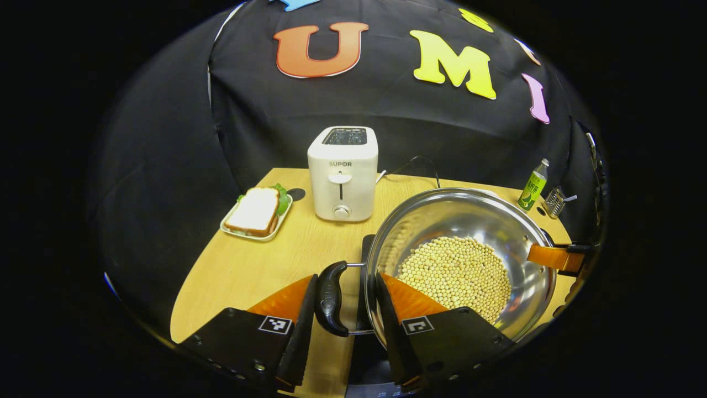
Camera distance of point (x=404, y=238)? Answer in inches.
Approximately 8.5 inches.
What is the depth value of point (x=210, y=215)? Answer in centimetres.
That's 48.6 centimetres.
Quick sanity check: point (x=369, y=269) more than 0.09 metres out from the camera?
Yes
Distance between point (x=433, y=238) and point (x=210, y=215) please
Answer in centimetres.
About 68.1 centimetres, straight-line.
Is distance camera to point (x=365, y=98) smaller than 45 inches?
Yes
